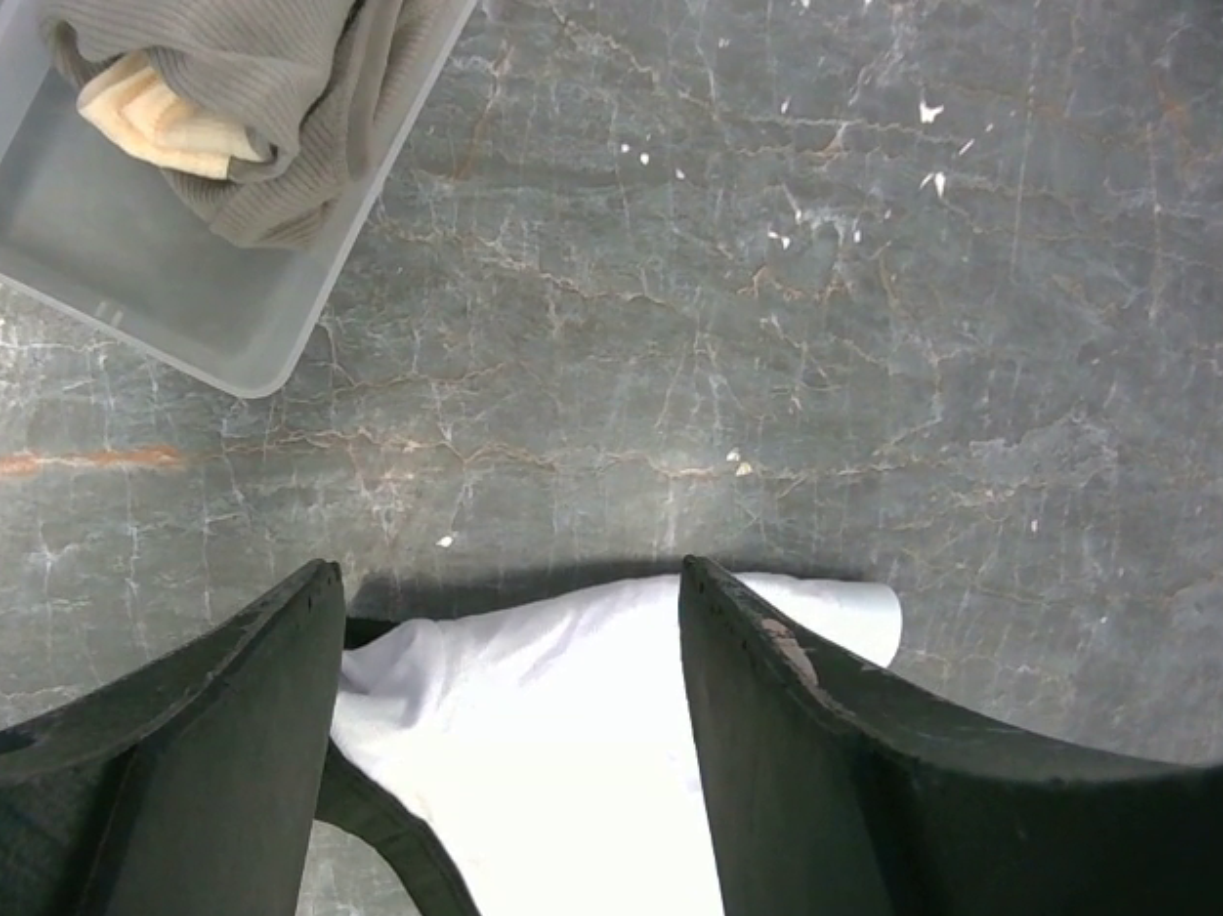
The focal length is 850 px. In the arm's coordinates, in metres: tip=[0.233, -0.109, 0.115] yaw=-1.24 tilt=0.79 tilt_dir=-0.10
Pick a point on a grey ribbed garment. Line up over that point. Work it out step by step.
Grey ribbed garment: pixel (295, 67)
Where the gripper would land: (370, 475)
Error right in the image ≈ -0.025 m
Error up in the image ≈ 0.094 m
Image right, in the arm's axes = (cos(yaw), sin(yaw)) = (cos(-1.24), sin(-1.24)) = (0.325, -0.946)
Image up, in the arm's axes = (-sin(yaw), cos(yaw)) = (0.946, 0.325)
Move = error right × image right + error up × image up = -0.025 × (0.325, -0.946) + 0.094 × (0.946, 0.325) = (0.081, 0.054) m
Target = tip + move = (0.233, -0.109) + (0.081, 0.054) = (0.314, -0.055) m
Distance to move = √(0.081² + 0.054²) = 0.097 m
Lined up before the move (within 0.02 m)? 0.097 ≥ 0.02, so no
